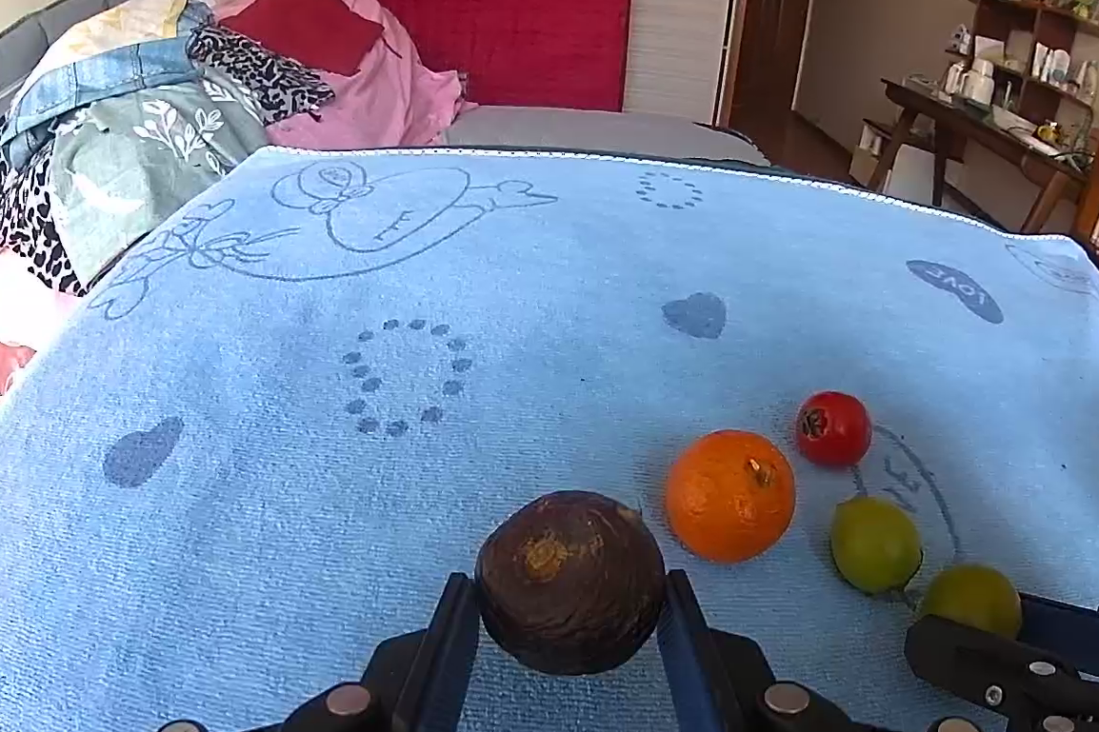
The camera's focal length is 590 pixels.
Input: what depth is the large green fruit at (969, 599) at
Round it. Say it as you would aloud.
Output: thirteen centimetres
Input: what depth is the dark brown wrinkled fruit at (570, 581) at
Round it. Say it as you would aloud.
Output: eleven centimetres
Input: Would you mind estimating how wide the dark brown wrinkled fruit at (570, 581) is? Round it. Say it as you would aloud.
Output: four centimetres
Input: The dark brown wrinkled fruit at (570, 581) from the large green fruit at (969, 599), distance? Round it. Say it as you would aloud.
Output: twelve centimetres
